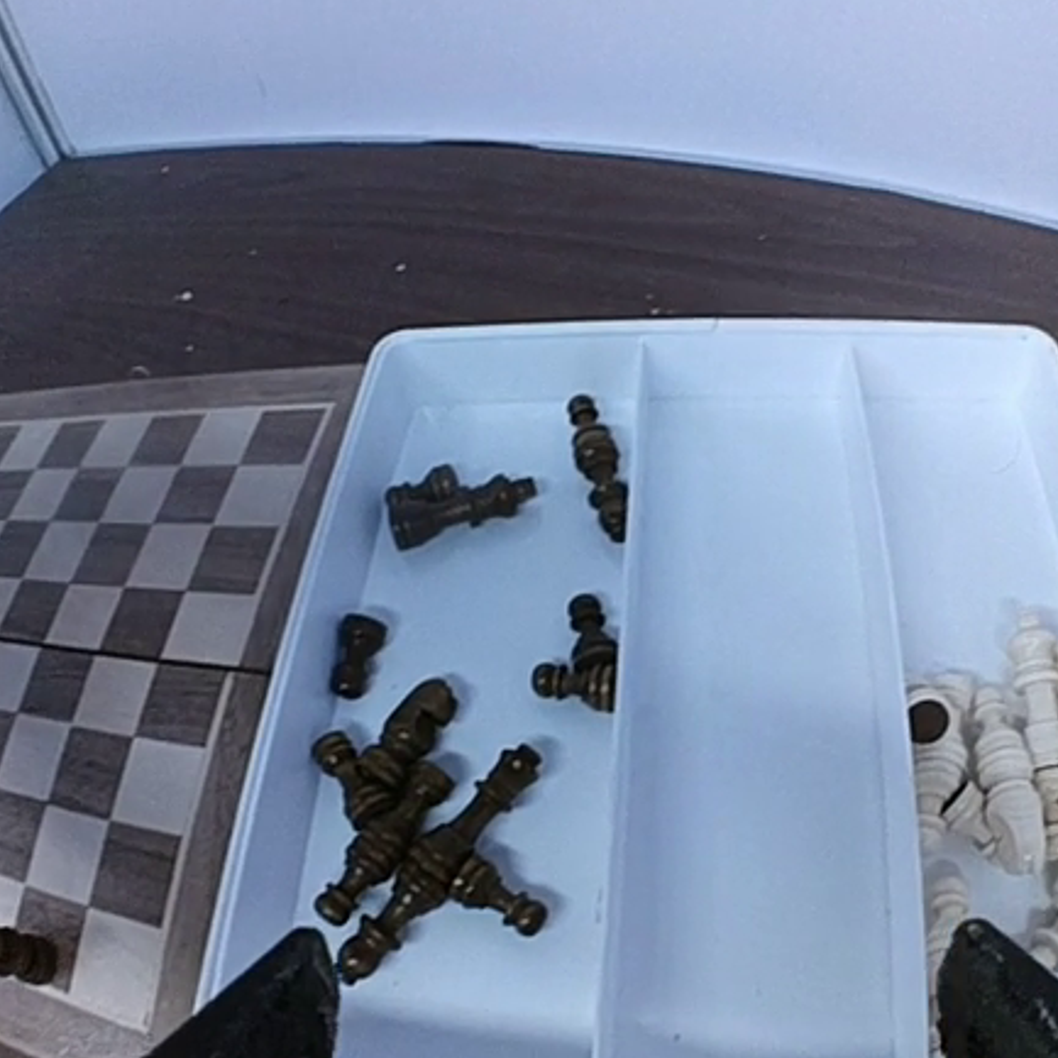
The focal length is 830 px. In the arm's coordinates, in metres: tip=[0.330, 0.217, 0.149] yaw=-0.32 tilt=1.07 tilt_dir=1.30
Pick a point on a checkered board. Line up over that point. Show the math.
Checkered board: at (123, 531)
Where the gripper would land: (684, 1031)
Gap right in the image ~ -0.215 m
Gap up in the image ~ 0.167 m
Image right, in the arm's axes = (cos(yaw), sin(yaw)) = (cos(-0.32), sin(-0.32)) = (0.949, -0.315)
Image up, in the arm's axes = (-sin(yaw), cos(yaw)) = (0.315, 0.949)
Move = gap right * image right + gap up * image up = -0.215 * (0.949, -0.315) + 0.167 * (0.315, 0.949) = (-0.151, 0.226) m
New position = tip + move = (0.330, 0.217) + (-0.151, 0.226) = (0.179, 0.443) m
Length of the move = sqrt((-0.151)**2 + 0.226**2) = 0.272 m
Lined up before the move (within 0.02 m)? 0.272 >= 0.02, so no
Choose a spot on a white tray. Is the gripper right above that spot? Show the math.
White tray: at (856, 492)
Where the gripper would land: (684, 1031)
Gap right in the image ~ 0.070 m
Gap up in the image ~ 0.177 m
Image right, in the arm's axes = (cos(yaw), sin(yaw)) = (cos(-0.32), sin(-0.32)) = (0.949, -0.315)
Image up, in the arm's axes = (-sin(yaw), cos(yaw)) = (0.315, 0.949)
Move = gap right * image right + gap up * image up = 0.070 * (0.949, -0.315) + 0.177 * (0.315, 0.949) = (0.122, 0.146) m
New position = tip + move = (0.330, 0.217) + (0.122, 0.146) = (0.452, 0.363) m
Length of the move = sqrt(0.122**2 + 0.146**2) = 0.190 m
Lined up (within 0.02 m)? 0.190 >= 0.02, so no
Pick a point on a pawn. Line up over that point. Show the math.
Pawn: at (477, 885)
Where the gripper would land: (684, 1031)
Gap right in the image ~ -0.057 m
Gap up in the image ~ 0.040 m
Image right, in the arm's axes = (cos(yaw), sin(yaw)) = (cos(-0.32), sin(-0.32)) = (0.949, -0.315)
Image up, in the arm's axes = (-sin(yaw), cos(yaw)) = (0.315, 0.949)
Move = gap right * image right + gap up * image up = -0.057 * (0.949, -0.315) + 0.040 * (0.315, 0.949) = (-0.041, 0.056) m
New position = tip + move = (0.330, 0.217) + (-0.041, 0.056) = (0.289, 0.273) m
Length of the move = sqrt((-0.041)**2 + 0.056**2) = 0.069 m
Lined up before the move (within 0.02 m)? 0.069 >= 0.02, so no
